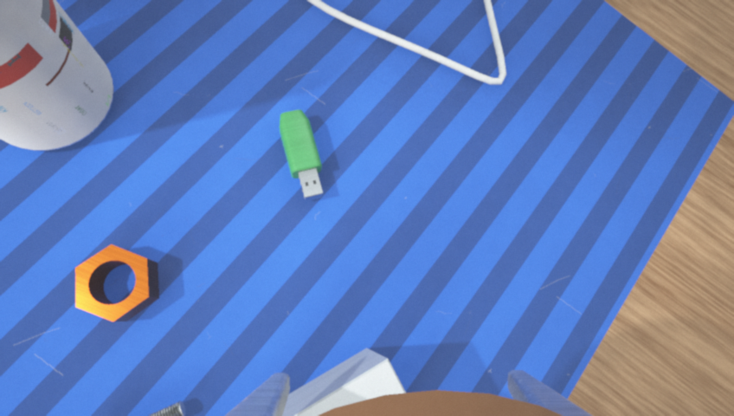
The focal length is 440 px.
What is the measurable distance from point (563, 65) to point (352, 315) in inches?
6.84

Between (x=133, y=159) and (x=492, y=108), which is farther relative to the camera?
(x=492, y=108)

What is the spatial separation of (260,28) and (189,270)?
12.2 centimetres

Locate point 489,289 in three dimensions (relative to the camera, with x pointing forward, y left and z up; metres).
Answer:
(0.203, -0.056, -0.037)

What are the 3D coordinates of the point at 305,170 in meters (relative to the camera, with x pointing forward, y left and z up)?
(0.194, 0.027, 0.017)

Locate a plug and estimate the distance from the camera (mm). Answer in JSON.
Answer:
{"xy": [301, 152], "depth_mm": 193}

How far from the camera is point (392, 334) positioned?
7.56 inches

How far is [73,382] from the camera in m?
0.171

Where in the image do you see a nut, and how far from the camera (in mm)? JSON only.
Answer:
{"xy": [97, 276], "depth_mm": 174}

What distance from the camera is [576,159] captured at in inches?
8.89

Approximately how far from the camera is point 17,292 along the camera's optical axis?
175mm

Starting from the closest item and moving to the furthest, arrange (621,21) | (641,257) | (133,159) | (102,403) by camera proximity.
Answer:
(102,403) → (133,159) → (641,257) → (621,21)

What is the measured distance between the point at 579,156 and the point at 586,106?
30mm

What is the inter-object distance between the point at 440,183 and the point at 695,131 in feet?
0.492

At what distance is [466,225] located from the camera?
0.209 metres

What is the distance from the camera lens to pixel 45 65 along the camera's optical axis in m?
0.149

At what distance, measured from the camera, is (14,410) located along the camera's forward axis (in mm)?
166

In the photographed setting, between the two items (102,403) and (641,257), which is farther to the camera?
(641,257)

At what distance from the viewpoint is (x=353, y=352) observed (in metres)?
0.188
